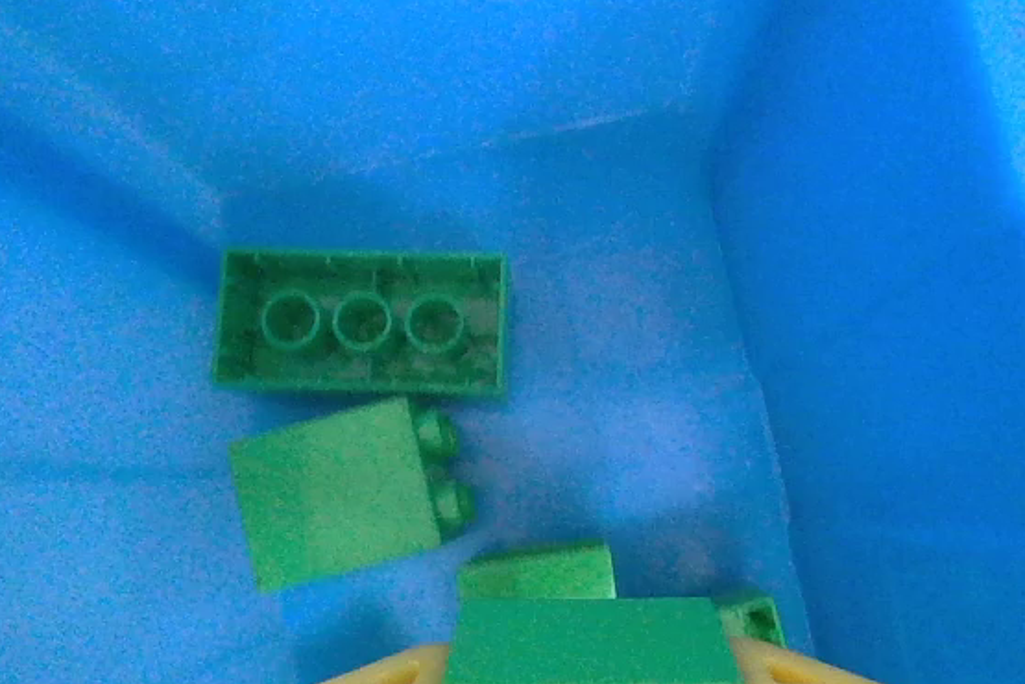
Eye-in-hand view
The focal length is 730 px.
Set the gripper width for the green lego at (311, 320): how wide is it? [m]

0.030

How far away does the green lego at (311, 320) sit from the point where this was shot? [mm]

167

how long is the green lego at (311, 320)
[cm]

6.3

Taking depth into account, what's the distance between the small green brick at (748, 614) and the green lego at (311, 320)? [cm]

11.9

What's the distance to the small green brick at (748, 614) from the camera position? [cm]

16.0

